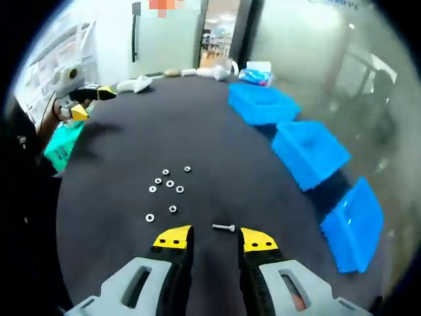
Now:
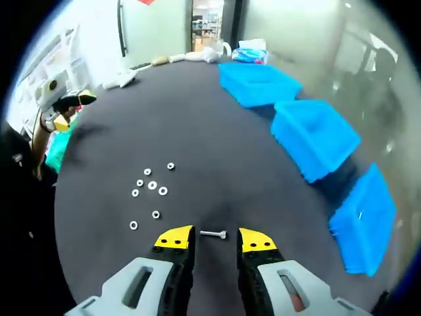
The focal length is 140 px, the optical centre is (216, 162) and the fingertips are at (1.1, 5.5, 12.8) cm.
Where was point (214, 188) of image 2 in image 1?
[224, 190]
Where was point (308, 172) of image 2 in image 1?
[302, 182]
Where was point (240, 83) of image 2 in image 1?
[246, 102]
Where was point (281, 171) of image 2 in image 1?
[279, 181]
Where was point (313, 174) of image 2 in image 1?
[306, 183]
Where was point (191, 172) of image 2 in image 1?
[204, 175]
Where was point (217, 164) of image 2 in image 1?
[226, 171]
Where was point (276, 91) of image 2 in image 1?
[278, 112]
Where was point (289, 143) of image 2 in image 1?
[287, 157]
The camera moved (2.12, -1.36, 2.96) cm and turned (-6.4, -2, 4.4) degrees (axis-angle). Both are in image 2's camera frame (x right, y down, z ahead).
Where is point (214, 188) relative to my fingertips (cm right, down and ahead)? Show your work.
Same point in image 1: (224, 190)
Lens distortion: small
Corrected for the turn = (224, 190) rotated by (6.4, 2, -4.4) degrees = (230, 173)
Shift in x = 230 − 214 = 16 px
Pixels from centre = 230 − 216 = 14 px
Depth = (focal length × move right − pixels from centre × move ahead) / shift = (140 × 2.12 − 14 × 2.96) / 16 = (296.8 − 41.44) / 16 = 255.36 / 16 = 16.0 cm
Right of the camera = (x − centre x) × depth / focal length = (214 − 216) × 16.0 / 140 = -0.2 cm
Down from the camera = (y − centre y) × depth / focal length = (188 − 162) × 16.0 / 140 = 3.0 cm
Offset = (right, down, depth) − fingertips = (-0.2, 3.0, 16.0) − (1.1, 5.5, 12.8) = (-1.3, -2.5, 3.2) cm
Is that point where the fingertips would close? no
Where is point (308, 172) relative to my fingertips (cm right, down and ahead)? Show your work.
Same point in image 1: (302, 182)
Lens distortion: large, but it has little effect on this depth
Corrected for the turn = (302, 182) rotated by (6.4, 2, -4.4) degrees = (309, 160)
Shift in y = 160 − 172 = -12 px
Pixels from centre = 160 − 162 = -2 px
Depth = (focal length × move down − pixels from centre × move ahead) / shift = (140 × (-1.36) − (-2) × 2.96) / (-12) = (-190.4 − (-5.92)) / (-12) = -184.48 / (-12) = 15.4 cm
Right of the camera ≈ 12.0 cm
Down from the camera ≈ 1.2 cm
Offset = (right, down, depth) − fingertips = (12.0, 1.2, 15.4) − (1.1, 5.5, 12.8) = (10.9, -4.3, 2.6) cm
Is that point where the fingertips would close? no
